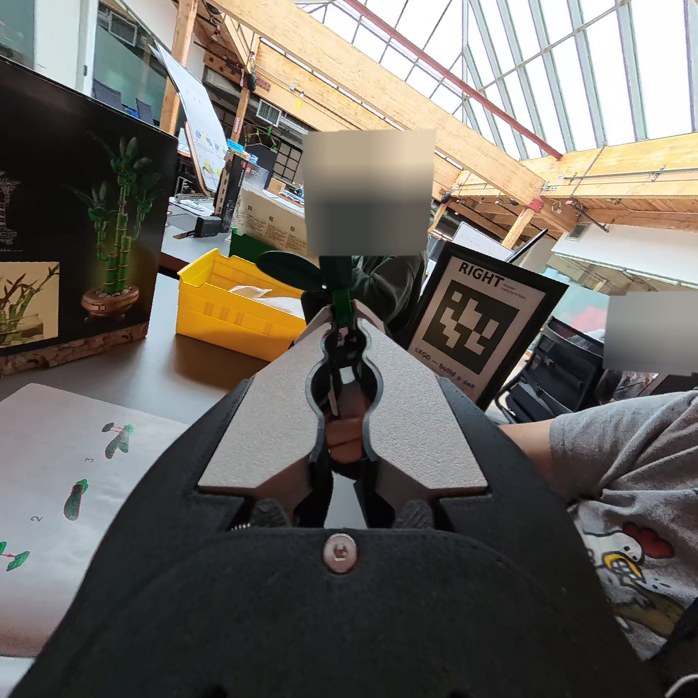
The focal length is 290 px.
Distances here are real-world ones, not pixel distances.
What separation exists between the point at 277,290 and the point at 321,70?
6175mm

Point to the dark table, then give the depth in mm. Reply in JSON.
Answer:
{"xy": [132, 370], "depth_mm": 366}

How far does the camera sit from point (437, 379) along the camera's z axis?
95 mm

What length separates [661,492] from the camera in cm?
27.0

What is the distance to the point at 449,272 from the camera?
0.637 metres

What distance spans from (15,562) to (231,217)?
3.678 ft

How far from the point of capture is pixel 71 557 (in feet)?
0.649

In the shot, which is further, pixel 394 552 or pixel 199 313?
pixel 199 313

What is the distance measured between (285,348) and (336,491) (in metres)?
0.250

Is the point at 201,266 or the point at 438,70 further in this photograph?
the point at 438,70

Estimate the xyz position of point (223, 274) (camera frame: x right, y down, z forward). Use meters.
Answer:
(-0.262, -0.156, 0.613)

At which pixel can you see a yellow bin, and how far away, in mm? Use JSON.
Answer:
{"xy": [234, 302], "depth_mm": 449}

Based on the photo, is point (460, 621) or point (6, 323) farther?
point (6, 323)

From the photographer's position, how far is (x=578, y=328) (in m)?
4.943

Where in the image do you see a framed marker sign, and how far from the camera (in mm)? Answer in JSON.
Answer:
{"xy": [476, 325], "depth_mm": 610}

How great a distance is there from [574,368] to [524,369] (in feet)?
1.307

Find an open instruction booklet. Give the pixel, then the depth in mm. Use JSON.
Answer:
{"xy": [75, 472], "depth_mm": 244}

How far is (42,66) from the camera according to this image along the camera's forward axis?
4.155 metres

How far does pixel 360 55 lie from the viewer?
481.9cm

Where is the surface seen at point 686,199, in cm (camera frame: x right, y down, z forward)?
(477.7, -212.0, 414.0)

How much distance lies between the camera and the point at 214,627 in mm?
42
